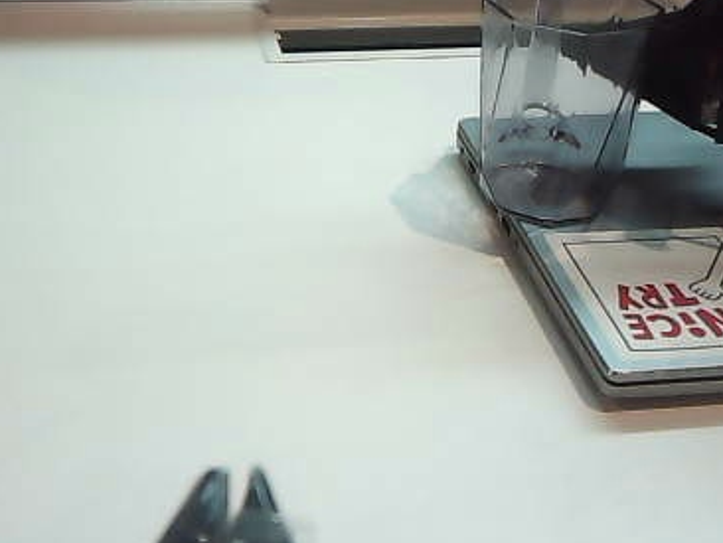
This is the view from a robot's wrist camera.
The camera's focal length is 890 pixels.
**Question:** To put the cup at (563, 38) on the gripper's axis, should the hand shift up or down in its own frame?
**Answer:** down

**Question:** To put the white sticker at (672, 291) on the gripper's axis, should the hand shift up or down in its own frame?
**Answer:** down

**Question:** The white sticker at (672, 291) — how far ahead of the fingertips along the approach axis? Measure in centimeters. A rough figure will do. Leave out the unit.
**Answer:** 25

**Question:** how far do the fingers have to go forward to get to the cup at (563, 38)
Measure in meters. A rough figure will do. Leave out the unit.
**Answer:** 0.32

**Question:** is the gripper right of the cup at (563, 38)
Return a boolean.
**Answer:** False

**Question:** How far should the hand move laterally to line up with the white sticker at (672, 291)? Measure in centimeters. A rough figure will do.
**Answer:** right by 16

